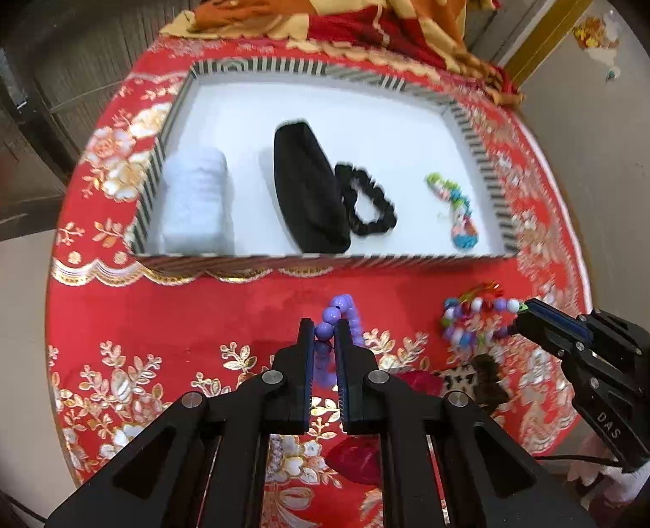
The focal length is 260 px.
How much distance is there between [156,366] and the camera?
0.146 meters

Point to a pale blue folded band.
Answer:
(195, 201)

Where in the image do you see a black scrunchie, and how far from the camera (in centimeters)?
(368, 206), 21.8 centimeters

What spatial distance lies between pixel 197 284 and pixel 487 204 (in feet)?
0.964

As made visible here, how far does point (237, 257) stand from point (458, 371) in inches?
7.36

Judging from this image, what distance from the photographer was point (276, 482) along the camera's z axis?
0.456 ft

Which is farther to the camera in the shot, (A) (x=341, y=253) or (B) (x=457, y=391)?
(A) (x=341, y=253)

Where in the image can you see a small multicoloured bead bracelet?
[456, 210]

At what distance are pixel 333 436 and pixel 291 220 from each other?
15.9 centimetres

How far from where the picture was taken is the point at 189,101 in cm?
20.3

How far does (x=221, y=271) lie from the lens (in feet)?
0.580

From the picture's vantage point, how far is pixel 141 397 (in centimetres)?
13.5

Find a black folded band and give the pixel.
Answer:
(309, 189)

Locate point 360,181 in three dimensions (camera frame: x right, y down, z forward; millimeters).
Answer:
(30, -71, 214)

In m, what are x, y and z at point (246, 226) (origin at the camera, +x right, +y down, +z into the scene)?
(-0.059, -0.029, 0.189)

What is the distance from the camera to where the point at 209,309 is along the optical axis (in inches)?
6.60

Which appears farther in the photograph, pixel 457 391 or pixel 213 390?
pixel 213 390

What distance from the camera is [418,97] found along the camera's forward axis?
0.271 meters

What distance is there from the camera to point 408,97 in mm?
271

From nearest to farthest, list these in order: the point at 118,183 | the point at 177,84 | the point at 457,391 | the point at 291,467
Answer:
the point at 457,391
the point at 291,467
the point at 118,183
the point at 177,84

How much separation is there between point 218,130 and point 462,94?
1.415 feet
